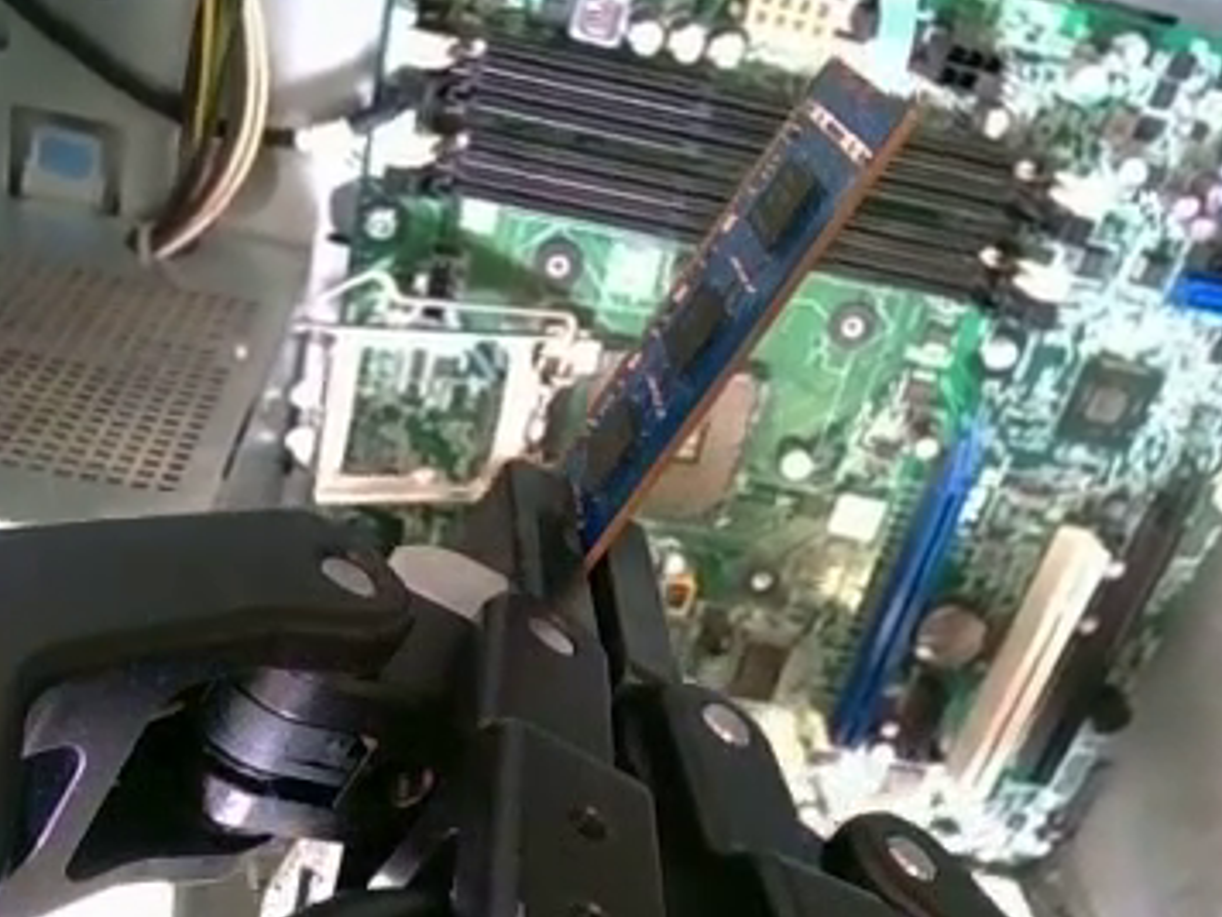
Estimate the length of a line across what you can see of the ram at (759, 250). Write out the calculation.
Physical size ≈ 5.4 cm
Edge pixels: (580, 508), (875, 85)
Size in pixels = √((875 - 580)² + (508 - 85)²) = 516 px
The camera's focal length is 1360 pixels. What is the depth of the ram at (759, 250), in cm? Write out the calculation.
Distance from the camera = focal length × physical size / size in pixels = 1360 × 5.4 / 516 = 14.2 cm
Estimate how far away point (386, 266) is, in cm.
32.6
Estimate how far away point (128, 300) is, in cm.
28.7
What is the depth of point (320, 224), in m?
0.332
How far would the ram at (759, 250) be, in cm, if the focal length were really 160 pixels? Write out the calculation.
Distance from the camera = focal length × physical size / size in pixels = 160 × 5.4 / 516 = 1.7 cm
